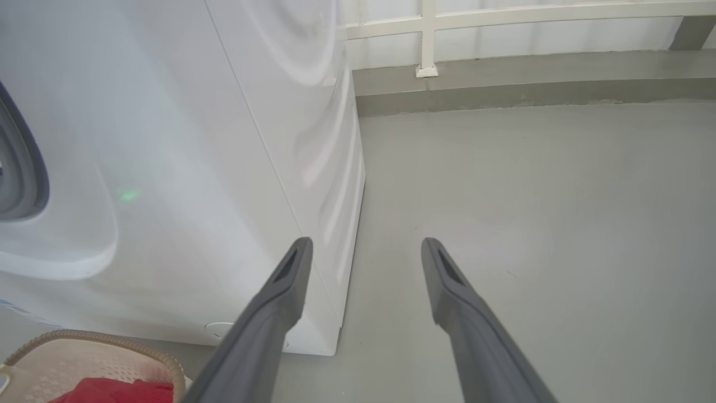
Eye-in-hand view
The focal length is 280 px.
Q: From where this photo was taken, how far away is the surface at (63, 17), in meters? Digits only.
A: 0.102
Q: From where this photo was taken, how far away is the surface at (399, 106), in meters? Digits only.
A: 0.925
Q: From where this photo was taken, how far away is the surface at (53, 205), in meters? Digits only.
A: 0.233
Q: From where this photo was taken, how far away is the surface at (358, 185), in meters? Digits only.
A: 0.596
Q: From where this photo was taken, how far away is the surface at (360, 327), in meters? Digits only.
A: 0.455
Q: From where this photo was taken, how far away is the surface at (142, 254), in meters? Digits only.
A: 0.235
